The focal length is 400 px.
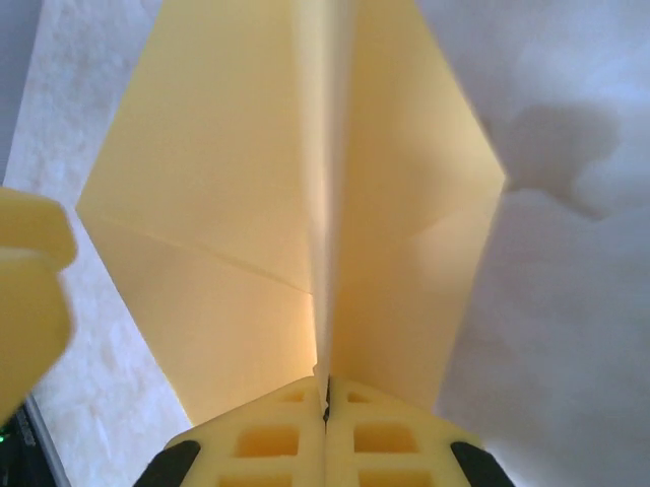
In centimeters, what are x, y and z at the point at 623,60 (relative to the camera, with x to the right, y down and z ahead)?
(7.2, -4.6, 9.6)

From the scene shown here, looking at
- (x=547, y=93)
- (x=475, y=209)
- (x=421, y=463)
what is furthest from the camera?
(x=547, y=93)

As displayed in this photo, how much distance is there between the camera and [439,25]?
0.127m

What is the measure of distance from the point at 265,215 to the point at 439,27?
0.088 m

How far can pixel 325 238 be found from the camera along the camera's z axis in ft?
0.289

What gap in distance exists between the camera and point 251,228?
9.3 centimetres

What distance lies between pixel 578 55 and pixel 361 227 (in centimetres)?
7.5

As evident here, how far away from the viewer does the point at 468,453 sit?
0.060m

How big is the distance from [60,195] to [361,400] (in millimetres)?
346

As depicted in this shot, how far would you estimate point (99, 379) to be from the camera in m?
0.255

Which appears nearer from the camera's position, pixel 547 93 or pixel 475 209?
pixel 475 209

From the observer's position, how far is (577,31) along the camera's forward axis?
0.103 m

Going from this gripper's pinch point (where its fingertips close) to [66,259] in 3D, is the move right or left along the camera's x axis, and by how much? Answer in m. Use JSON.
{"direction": "left", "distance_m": 0.061}

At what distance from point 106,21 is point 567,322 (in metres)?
0.359

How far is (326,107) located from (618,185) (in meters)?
0.072

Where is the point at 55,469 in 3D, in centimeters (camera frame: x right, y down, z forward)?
(-19.4, 15.9, 28.4)

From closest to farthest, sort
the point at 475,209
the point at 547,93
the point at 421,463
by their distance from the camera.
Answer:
1. the point at 421,463
2. the point at 475,209
3. the point at 547,93

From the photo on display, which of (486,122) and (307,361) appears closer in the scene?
(307,361)

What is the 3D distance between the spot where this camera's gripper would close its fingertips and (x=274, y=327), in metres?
0.021

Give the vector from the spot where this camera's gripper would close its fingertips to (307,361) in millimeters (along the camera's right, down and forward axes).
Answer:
(-5, -9, 0)

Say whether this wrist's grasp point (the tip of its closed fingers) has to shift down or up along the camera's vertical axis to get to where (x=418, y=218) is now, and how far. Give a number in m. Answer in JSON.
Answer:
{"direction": "up", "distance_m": 0.042}

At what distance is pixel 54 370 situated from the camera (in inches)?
11.92

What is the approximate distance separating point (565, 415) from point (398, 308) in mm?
53

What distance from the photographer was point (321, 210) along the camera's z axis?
0.291 feet

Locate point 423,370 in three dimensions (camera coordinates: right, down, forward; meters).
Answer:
(0.022, 0.028, 0.089)

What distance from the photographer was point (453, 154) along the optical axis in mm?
85
